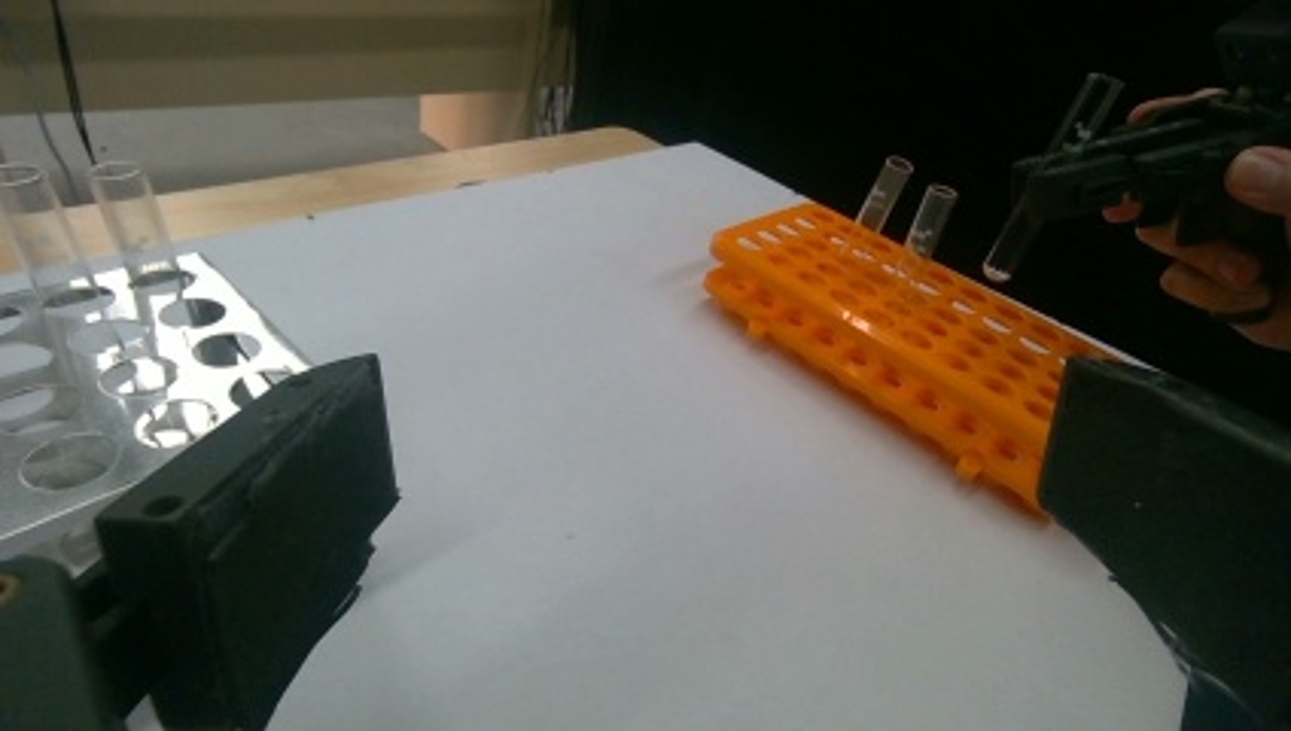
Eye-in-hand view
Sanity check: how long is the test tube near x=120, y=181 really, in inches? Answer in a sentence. The longest visible dimension of the test tube near x=120, y=181 is 1.5in.
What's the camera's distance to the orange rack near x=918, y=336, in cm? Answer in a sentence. The depth of the orange rack near x=918, y=336 is 35.4cm.
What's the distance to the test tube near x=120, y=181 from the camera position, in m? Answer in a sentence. From the lens, the test tube near x=120, y=181 is about 0.201m away.
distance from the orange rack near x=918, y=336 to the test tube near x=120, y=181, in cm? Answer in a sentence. distance from the orange rack near x=918, y=336 to the test tube near x=120, y=181 is roughly 34.6cm
